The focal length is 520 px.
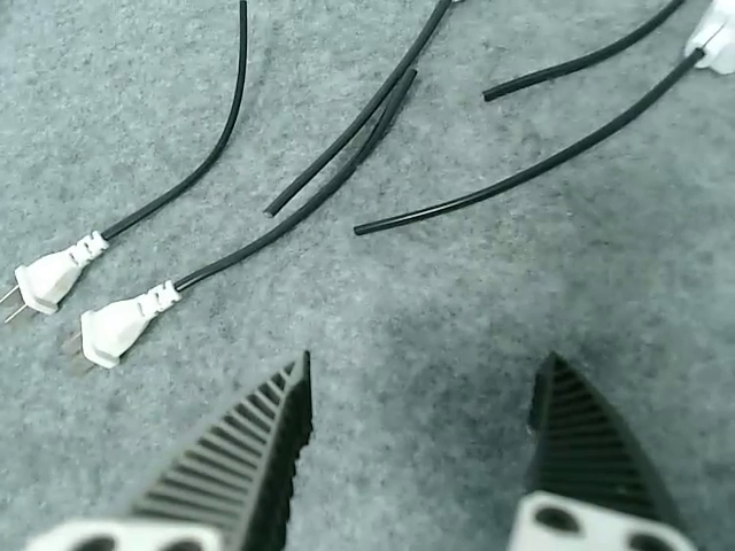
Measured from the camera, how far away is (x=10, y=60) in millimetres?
287

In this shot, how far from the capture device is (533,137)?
195 mm

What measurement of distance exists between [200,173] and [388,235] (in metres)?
0.090

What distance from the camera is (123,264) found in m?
0.214

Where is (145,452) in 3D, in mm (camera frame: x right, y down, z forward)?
(-76, 61, 180)

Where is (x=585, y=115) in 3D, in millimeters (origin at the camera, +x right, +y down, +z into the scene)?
(82, -60, 194)

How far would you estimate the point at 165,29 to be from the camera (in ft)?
0.875

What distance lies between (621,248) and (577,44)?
0.091 meters

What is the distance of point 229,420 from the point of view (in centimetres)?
9.9

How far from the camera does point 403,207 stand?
195 millimetres

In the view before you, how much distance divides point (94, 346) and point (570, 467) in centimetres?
16.9

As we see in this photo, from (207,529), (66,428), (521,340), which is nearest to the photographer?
(207,529)

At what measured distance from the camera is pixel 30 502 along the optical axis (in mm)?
183

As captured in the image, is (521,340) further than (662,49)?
No

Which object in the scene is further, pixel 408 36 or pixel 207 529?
pixel 408 36

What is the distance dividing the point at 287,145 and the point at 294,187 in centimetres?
4.1

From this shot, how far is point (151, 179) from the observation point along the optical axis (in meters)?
0.229

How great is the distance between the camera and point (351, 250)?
0.193 metres

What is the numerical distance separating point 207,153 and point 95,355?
9.6 cm

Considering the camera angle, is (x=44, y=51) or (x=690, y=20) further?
(x=44, y=51)

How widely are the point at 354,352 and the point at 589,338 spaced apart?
7.6 centimetres

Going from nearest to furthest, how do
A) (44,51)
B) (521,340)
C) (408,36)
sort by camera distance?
(521,340) → (408,36) → (44,51)

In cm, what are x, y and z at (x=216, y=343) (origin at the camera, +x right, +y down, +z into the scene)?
(-5.5, 2.4, 19.0)
